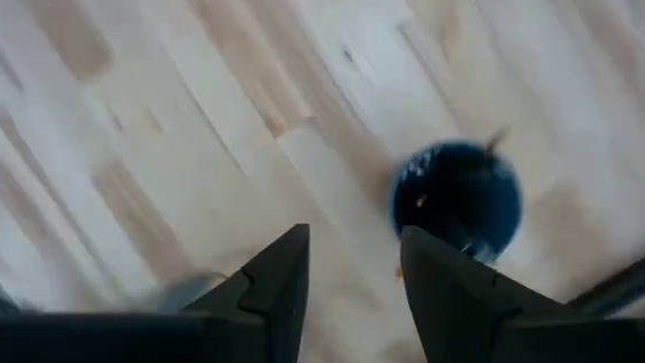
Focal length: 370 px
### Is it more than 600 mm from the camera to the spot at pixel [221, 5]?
No

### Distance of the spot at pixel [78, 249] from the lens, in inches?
14.6 in

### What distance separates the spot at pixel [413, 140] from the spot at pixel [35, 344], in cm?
34.4 cm

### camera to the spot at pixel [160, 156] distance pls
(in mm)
360 mm

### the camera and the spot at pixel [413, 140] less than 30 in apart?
Yes

